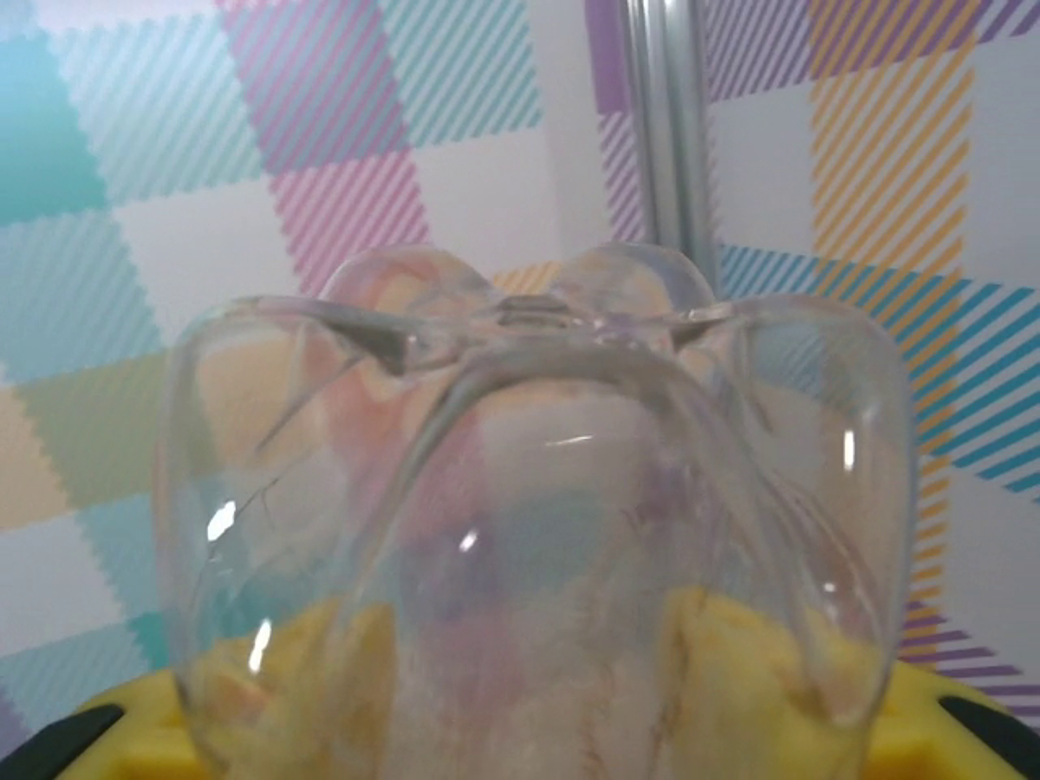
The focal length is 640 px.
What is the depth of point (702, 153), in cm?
41.7
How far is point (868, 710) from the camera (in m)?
0.060
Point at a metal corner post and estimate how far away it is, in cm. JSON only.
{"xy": [667, 28], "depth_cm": 38.9}
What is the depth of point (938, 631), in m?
0.327
